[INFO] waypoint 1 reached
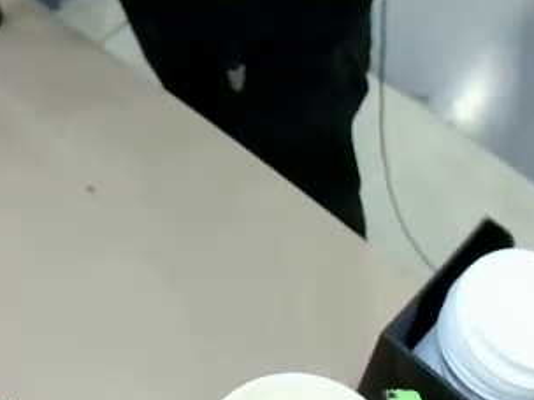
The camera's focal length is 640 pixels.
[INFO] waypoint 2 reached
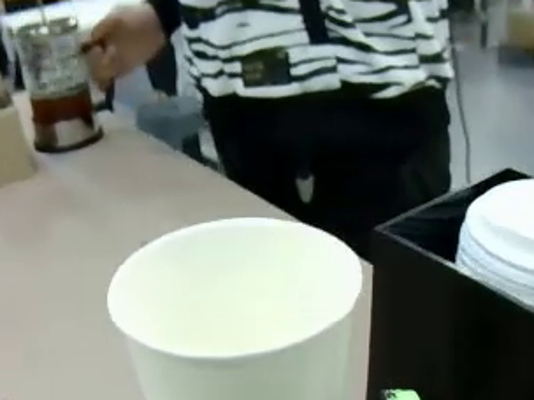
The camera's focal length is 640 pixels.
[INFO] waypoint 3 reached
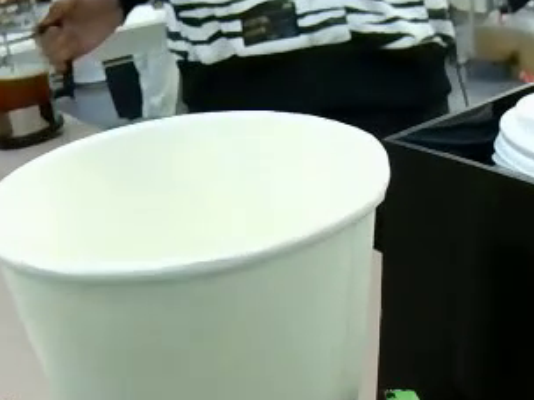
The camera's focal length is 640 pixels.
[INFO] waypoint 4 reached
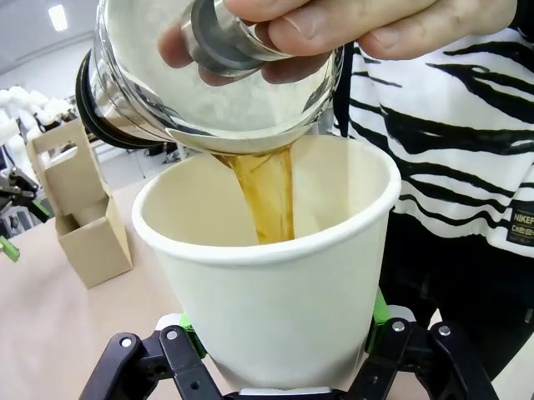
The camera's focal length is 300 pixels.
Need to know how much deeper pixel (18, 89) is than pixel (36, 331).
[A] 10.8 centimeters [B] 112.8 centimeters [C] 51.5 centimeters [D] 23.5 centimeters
[B]
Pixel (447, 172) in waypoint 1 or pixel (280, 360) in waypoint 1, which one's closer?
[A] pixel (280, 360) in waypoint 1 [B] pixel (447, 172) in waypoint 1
[A]
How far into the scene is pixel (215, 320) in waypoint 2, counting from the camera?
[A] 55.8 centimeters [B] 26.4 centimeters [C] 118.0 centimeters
[B]
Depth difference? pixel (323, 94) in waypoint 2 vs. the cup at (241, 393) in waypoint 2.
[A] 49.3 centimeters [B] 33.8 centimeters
[A]
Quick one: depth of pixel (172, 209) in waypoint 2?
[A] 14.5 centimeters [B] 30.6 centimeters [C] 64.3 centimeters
[C]
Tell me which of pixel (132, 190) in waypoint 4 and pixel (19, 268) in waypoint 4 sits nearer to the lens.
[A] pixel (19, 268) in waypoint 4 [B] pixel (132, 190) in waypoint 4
[A]
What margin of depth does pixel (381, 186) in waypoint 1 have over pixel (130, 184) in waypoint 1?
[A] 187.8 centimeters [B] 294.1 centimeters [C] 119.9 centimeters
[C]
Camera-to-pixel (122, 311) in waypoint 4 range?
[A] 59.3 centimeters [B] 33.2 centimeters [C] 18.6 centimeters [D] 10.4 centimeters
[B]
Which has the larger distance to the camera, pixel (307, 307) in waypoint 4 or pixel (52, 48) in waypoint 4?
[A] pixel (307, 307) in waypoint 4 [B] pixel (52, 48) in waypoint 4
[B]
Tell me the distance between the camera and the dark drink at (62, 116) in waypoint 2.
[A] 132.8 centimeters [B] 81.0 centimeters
[B]
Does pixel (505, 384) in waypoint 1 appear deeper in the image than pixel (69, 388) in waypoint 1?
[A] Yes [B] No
[B]
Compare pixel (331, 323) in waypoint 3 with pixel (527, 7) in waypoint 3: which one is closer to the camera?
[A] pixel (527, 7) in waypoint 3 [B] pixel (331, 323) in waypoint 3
[B]
